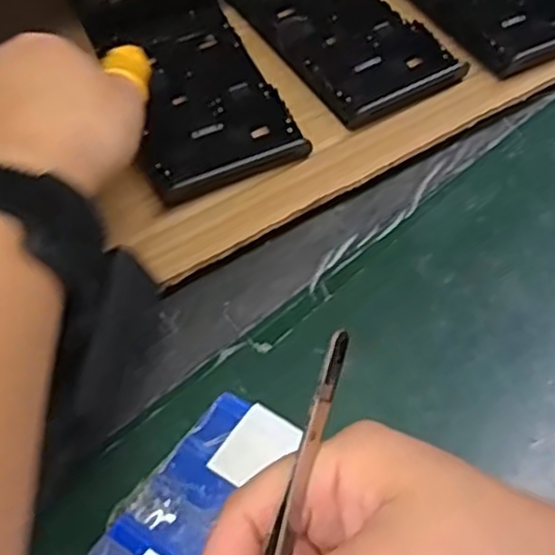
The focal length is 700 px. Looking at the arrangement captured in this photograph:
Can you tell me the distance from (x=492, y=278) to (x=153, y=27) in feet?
0.803

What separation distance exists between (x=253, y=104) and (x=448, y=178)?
0.357ft

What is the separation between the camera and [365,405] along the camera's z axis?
11.25 inches

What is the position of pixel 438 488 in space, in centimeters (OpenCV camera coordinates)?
(4.1, 5.3, 17.3)

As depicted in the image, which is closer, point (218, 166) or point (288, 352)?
point (288, 352)

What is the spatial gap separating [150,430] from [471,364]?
0.439ft

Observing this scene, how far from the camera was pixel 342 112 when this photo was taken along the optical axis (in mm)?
366

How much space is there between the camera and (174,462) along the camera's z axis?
278mm

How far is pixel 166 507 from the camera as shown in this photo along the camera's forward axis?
0.268 meters

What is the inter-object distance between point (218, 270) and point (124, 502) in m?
0.109

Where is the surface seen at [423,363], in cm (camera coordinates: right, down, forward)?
(6.3, 3.6, 29.3)

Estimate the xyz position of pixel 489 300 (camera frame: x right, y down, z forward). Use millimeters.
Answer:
(97, 11, 310)

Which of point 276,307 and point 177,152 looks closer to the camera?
point 276,307

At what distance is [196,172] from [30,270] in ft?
0.476

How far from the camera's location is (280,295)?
32.0 cm

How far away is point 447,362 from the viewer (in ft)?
0.955

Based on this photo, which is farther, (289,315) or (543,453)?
(289,315)

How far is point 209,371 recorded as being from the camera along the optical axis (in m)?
0.305

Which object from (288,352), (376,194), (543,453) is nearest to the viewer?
(543,453)

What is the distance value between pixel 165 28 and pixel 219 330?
199mm

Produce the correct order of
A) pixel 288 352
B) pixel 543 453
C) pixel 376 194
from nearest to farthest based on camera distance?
pixel 543 453 < pixel 288 352 < pixel 376 194

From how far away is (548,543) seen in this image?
0.527 feet

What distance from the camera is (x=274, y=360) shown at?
304 millimetres
